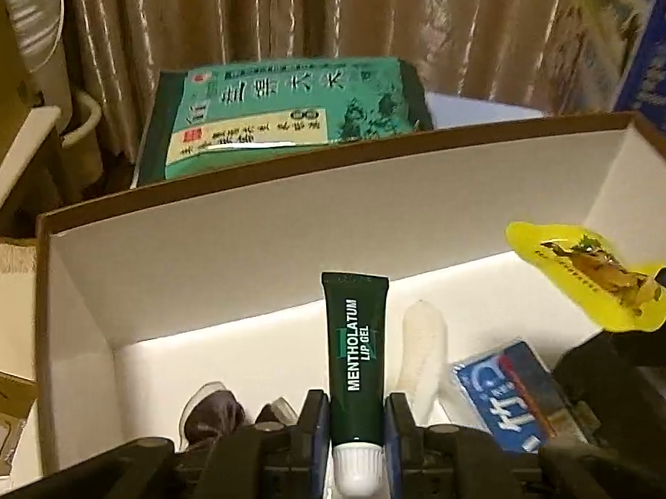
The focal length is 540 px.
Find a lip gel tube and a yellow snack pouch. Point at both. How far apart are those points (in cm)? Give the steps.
Lip gel tube: pixel (355, 299), depth ≈ 15.2 cm
Yellow snack pouch: pixel (618, 299), depth ≈ 16.8 cm
Offset in the image plane ≈ 9.0 cm
Depth offset = 16.8 − 15.2 = 1.6 cm
Straight-line distance = √(offset in the image plane² + depth offset²) = √(9.0² + 1.6²) = 9.1 cm
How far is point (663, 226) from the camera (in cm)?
29.1
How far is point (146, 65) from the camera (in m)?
1.27
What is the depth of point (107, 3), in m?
1.09
